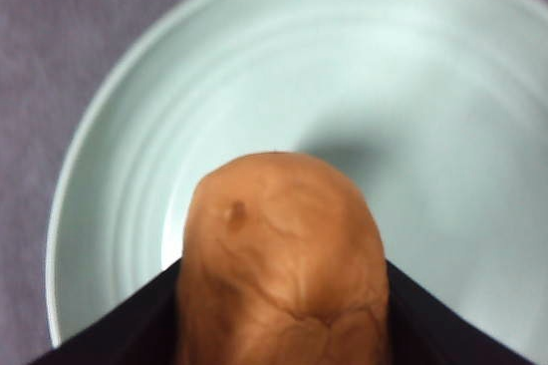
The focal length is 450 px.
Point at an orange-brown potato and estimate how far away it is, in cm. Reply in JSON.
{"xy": [283, 293], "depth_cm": 8.5}
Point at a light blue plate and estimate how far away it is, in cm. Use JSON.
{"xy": [399, 64], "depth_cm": 16.2}
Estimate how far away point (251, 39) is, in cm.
16.3
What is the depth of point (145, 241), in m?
0.164
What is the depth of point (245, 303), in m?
0.086
